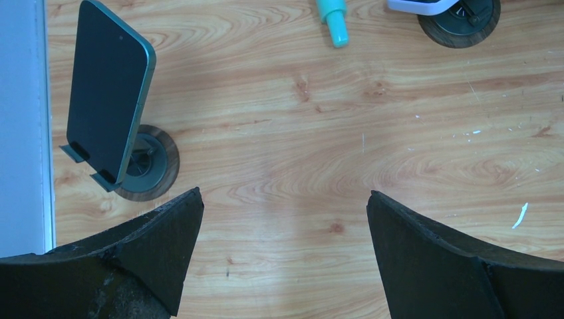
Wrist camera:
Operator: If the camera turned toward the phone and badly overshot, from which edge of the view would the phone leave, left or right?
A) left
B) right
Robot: B) right
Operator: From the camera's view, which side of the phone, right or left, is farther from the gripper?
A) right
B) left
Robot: B) left
